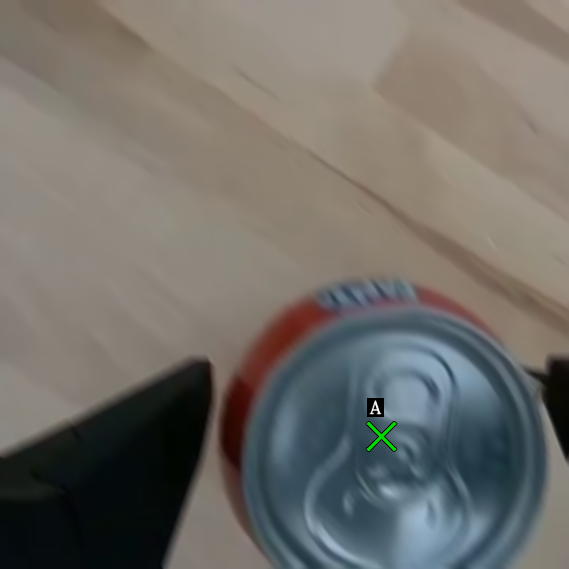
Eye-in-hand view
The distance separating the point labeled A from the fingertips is 3.1 cm.
